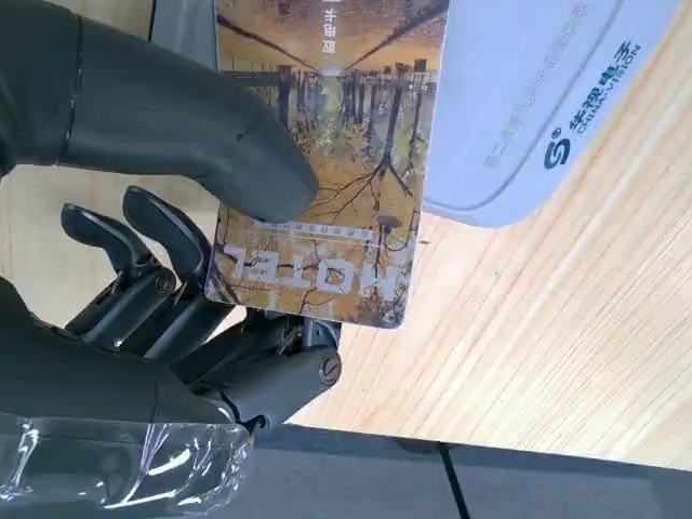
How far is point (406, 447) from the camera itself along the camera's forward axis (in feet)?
5.119

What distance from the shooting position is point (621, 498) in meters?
1.788

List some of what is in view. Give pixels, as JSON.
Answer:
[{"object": "sensor", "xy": [536, 97]}]

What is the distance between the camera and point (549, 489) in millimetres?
1733

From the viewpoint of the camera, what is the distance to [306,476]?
1.621 metres

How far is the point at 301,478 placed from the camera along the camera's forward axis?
5.335 feet

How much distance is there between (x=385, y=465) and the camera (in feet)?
5.282
